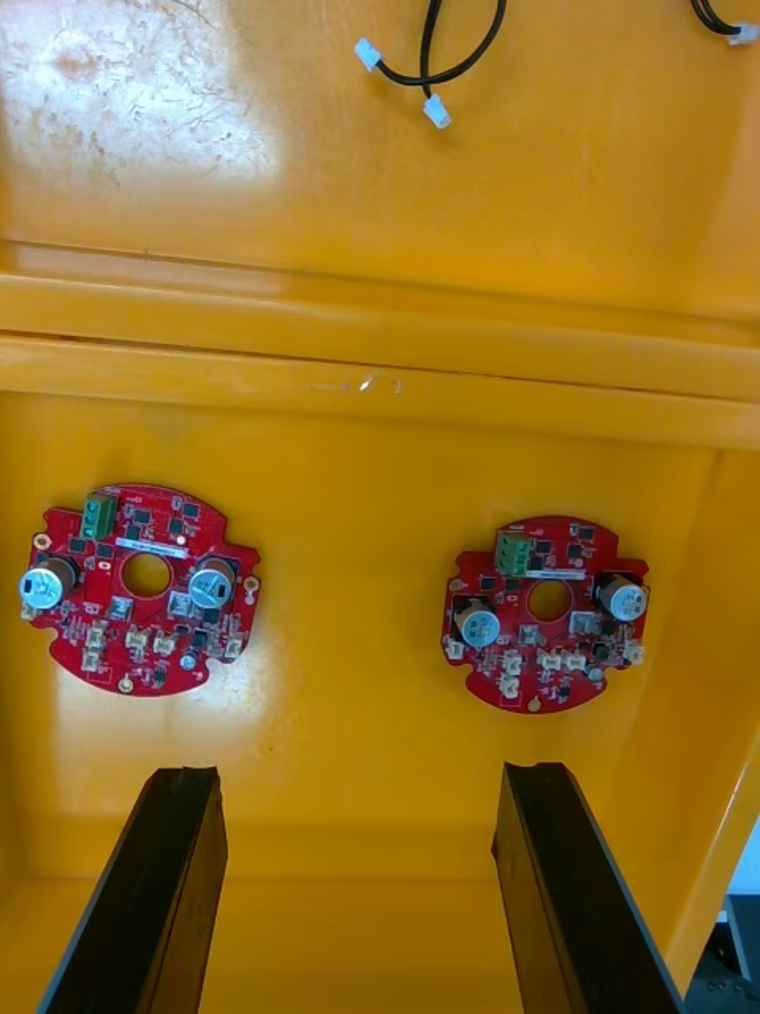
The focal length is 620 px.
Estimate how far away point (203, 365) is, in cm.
16.9
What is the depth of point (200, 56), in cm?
19.8
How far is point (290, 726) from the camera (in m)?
0.293
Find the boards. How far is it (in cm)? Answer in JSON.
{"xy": [159, 634], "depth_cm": 25.7}
